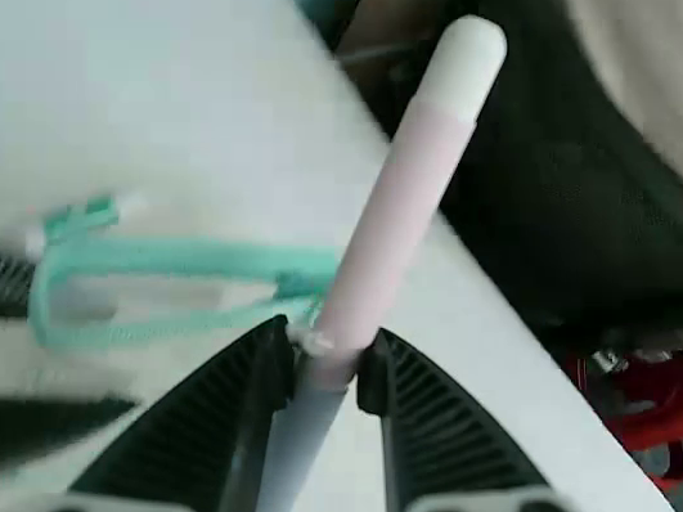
point (x=79, y=160) depth estimate:
0.416 meters
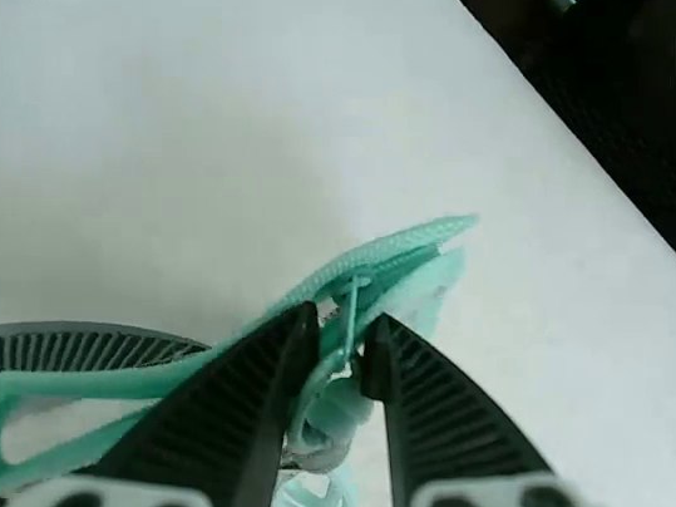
point (x=137, y=254) depth estimate:
0.359 meters
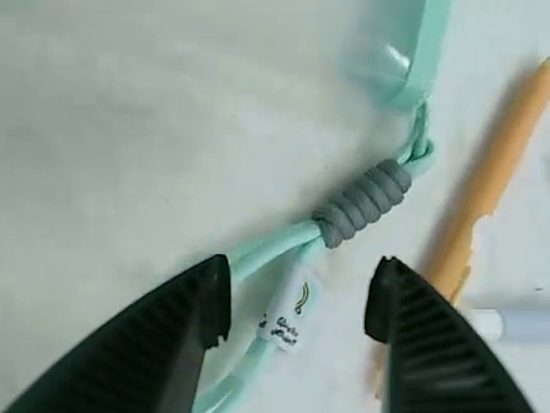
the yellow pen at pixel (x=489, y=188) depth estimate:
0.217 meters
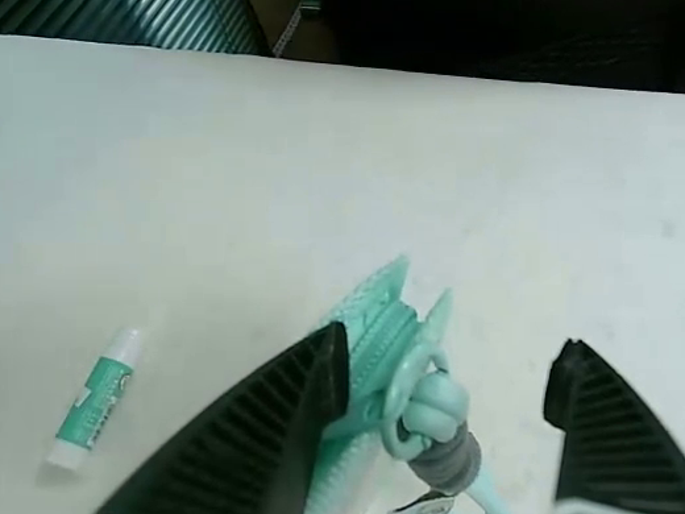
point (x=507, y=199) depth estimate:
0.312 meters
